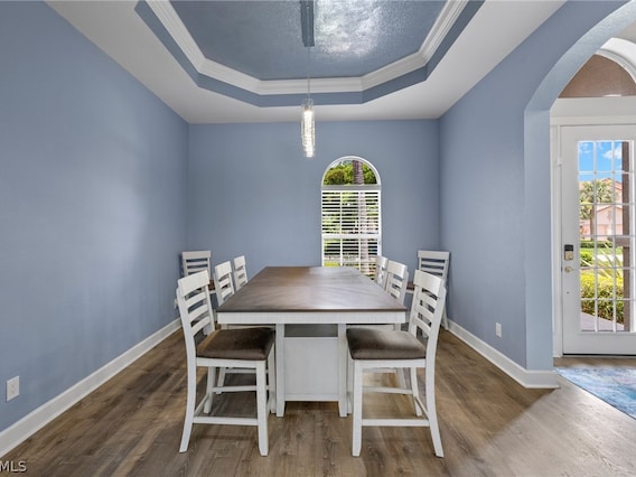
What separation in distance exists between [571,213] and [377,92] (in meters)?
2.23

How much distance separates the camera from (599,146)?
10.1 ft

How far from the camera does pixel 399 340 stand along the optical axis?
1.91 m

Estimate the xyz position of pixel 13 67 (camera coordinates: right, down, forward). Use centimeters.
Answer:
(-173, -97, 182)

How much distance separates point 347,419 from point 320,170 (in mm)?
3149

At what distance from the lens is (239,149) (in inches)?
176

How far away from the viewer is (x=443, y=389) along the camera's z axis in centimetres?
253

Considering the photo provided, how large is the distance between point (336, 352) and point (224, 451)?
83cm

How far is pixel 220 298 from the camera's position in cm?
233

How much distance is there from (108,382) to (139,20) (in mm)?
2717

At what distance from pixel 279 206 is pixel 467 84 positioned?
2559 millimetres

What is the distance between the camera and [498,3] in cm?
220

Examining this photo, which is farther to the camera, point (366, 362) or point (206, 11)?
point (206, 11)

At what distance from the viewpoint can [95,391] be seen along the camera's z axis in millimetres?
2417

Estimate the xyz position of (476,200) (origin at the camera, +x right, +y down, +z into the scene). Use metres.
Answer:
(1.60, -0.38, 3.43)

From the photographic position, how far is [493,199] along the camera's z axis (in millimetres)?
3104

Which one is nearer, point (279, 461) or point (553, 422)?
point (279, 461)

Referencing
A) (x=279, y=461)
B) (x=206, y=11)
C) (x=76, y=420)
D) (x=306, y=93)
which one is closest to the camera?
(x=279, y=461)

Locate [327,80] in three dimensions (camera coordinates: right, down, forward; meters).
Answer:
(0.10, -1.81, 3.79)

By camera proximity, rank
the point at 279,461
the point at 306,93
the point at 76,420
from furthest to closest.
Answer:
the point at 306,93
the point at 76,420
the point at 279,461

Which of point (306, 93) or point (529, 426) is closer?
point (529, 426)

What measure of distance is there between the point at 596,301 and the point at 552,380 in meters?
1.04

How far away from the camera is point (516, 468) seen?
1674 mm
